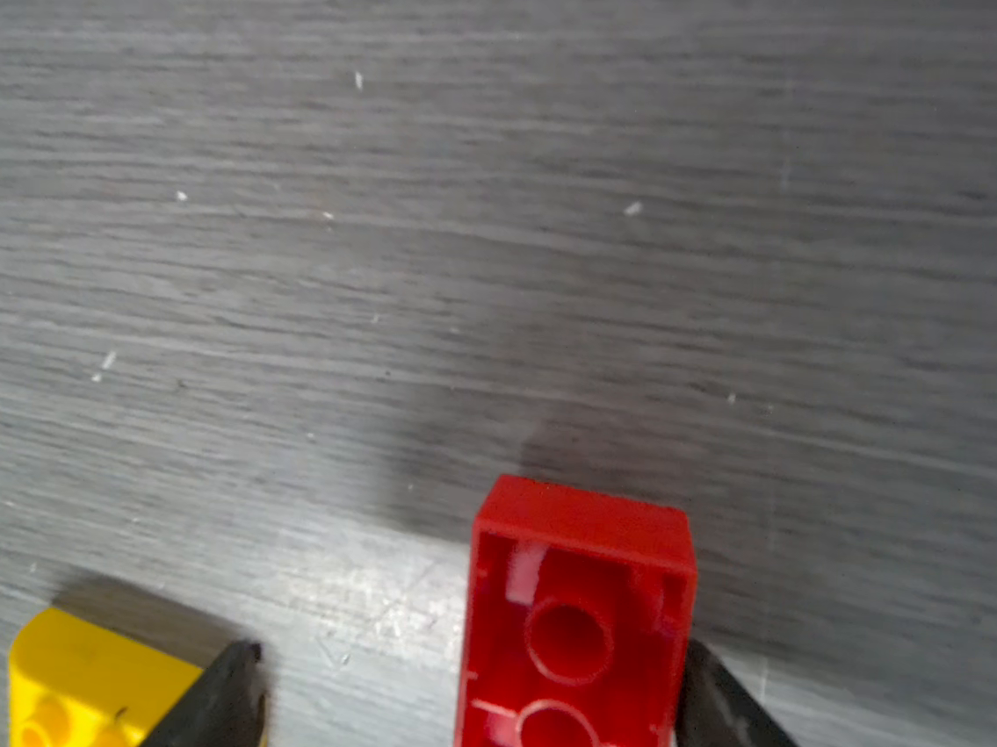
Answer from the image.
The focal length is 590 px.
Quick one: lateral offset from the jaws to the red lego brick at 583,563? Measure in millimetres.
Approximately 17 mm right.
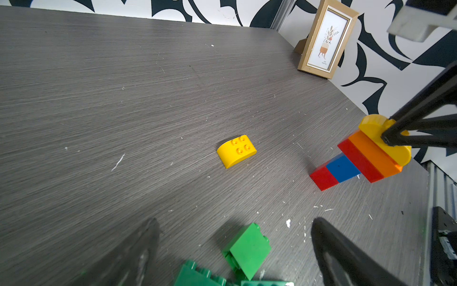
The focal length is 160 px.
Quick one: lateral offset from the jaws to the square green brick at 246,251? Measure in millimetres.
Approximately 14 mm right.
